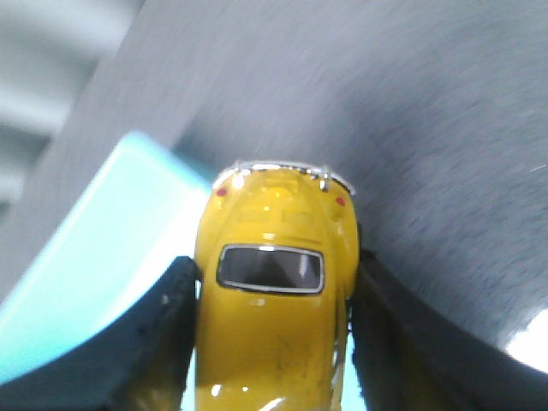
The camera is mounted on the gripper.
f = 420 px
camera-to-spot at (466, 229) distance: 28 cm.
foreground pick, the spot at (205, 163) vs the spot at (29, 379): The spot at (29, 379).
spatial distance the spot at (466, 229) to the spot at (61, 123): 37 cm.
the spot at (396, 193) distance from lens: 30 cm.
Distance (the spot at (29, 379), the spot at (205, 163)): 31 cm.
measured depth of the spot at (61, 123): 41 cm.
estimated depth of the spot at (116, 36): 41 cm.
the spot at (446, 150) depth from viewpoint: 29 cm.
